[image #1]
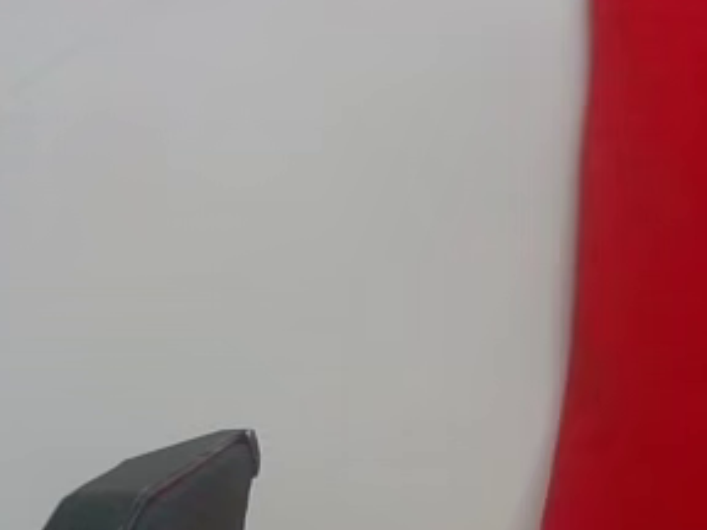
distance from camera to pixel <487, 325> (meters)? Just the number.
0.221

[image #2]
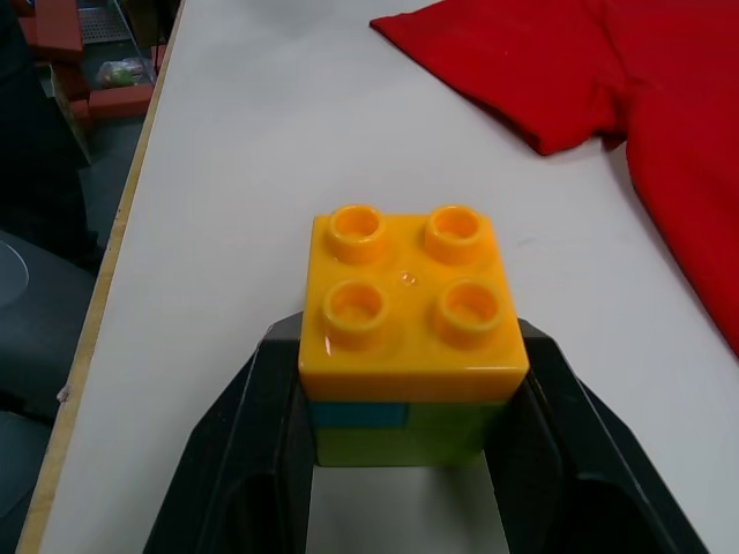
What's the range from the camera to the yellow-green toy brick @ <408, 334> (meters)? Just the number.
0.068

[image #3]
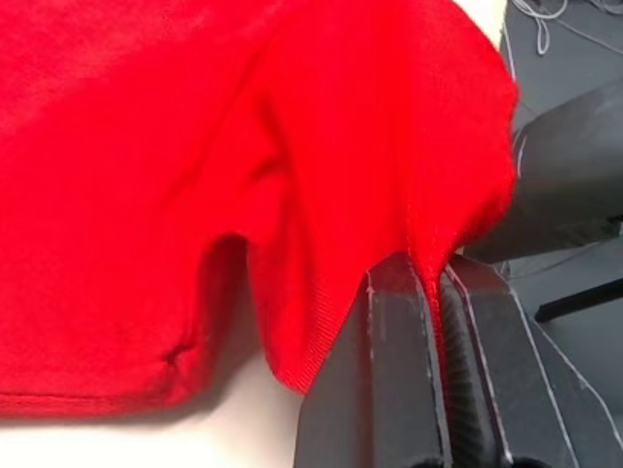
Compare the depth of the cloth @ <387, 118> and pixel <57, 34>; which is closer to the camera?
cloth @ <387, 118>

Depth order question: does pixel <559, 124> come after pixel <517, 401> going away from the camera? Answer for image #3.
yep

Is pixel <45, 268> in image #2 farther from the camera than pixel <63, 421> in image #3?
yep

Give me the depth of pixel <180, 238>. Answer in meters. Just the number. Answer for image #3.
0.145

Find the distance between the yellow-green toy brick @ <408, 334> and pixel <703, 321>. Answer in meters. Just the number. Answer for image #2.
0.095

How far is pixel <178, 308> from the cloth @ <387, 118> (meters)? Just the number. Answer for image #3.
0.063

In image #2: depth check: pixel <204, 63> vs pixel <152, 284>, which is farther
pixel <204, 63>

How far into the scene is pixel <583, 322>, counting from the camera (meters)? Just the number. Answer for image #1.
0.220

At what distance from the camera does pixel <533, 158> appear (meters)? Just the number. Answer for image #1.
0.277

